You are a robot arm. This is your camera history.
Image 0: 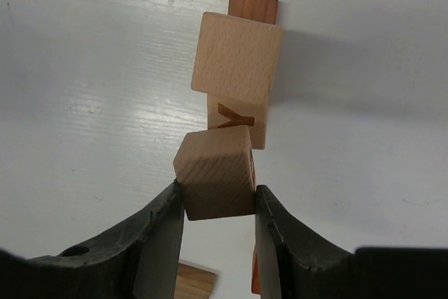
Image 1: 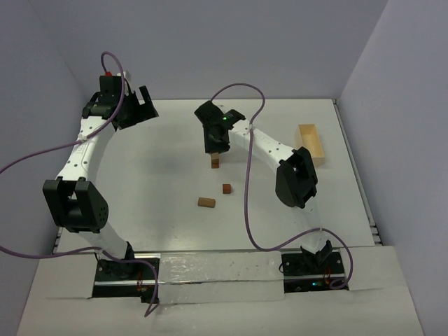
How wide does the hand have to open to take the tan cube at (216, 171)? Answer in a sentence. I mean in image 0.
The true width of the tan cube at (216, 171) is 0.032 meters.
